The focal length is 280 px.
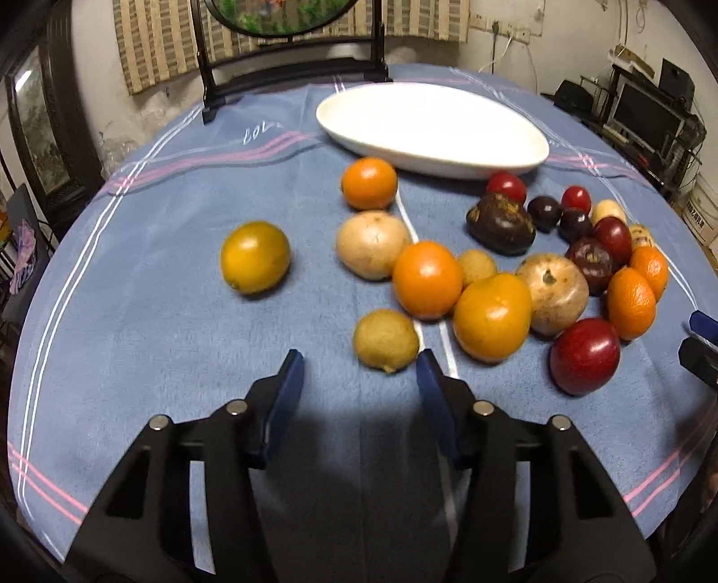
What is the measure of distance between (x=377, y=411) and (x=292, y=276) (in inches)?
3.48

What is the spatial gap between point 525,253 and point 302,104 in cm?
36.8

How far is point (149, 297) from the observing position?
0.489ft

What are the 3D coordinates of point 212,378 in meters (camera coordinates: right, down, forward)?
(-0.073, 0.047, 0.118)

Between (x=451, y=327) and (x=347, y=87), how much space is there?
50.6cm

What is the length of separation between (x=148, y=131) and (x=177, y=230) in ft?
4.221

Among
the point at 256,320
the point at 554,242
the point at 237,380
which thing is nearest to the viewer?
the point at 237,380

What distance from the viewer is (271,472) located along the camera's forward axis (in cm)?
9.1

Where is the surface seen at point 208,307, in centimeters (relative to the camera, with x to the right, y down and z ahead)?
(-8.7, 1.3, 14.4)

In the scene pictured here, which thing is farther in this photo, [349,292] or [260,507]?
[349,292]

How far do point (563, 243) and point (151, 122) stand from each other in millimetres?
1498

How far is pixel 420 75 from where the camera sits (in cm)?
47.2

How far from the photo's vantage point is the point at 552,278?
11.4 cm

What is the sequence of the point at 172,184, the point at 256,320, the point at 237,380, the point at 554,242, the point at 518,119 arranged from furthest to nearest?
the point at 518,119 > the point at 172,184 > the point at 554,242 > the point at 256,320 > the point at 237,380

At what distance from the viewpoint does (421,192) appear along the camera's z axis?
201 mm

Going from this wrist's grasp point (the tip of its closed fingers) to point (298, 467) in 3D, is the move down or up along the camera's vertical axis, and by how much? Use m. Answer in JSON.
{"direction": "down", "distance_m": 0.040}

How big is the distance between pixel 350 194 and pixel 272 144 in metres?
0.148

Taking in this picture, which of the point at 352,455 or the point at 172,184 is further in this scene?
the point at 172,184

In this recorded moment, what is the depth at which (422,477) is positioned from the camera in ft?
0.289

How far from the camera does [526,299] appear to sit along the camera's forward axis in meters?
0.107

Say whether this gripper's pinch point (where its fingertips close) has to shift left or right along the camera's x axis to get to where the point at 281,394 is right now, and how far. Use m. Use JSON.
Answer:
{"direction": "left", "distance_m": 0.026}

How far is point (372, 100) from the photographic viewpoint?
0.306m

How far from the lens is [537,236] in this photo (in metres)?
0.175

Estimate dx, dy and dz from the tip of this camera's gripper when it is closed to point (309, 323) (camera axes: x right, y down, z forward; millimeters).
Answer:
(-24, -15, 7)

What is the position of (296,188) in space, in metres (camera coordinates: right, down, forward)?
(-0.050, -0.077, 0.209)

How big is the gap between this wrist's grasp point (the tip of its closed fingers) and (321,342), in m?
0.019
